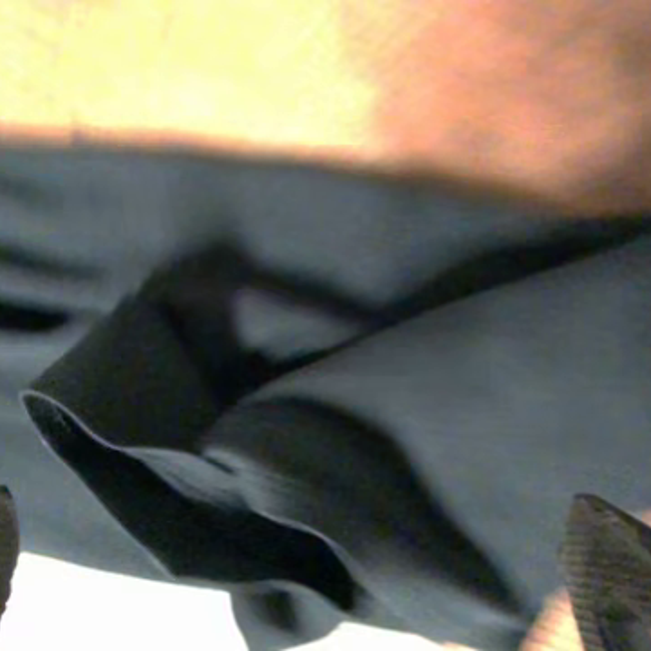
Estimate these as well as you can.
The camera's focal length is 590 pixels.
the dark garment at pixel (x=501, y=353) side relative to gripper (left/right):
Right.
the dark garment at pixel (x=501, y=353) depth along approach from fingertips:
8.8 cm.
